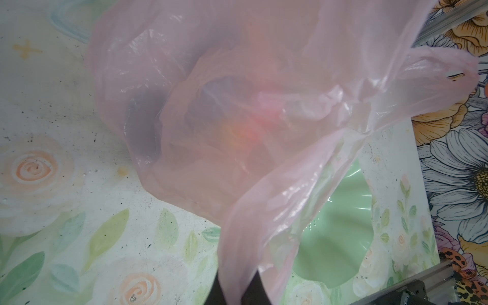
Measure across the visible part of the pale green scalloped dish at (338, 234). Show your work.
Real size ≈ 19.6 cm
Edge pixels: (317, 281), (364, 178)
Apparent size = √((364 - 317)² + (281 - 178)²) = 113 px
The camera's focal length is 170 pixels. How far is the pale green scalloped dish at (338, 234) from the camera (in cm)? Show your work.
Depth = focal length · real size / apparent size = 170 · 19.6 / 113 = 29.5 cm
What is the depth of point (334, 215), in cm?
33.9
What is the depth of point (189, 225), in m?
0.24
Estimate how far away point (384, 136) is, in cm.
50.9
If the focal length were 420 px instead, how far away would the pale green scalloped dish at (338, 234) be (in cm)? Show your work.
Depth = focal length · real size / apparent size = 420 · 19.6 / 113 = 72.8 cm
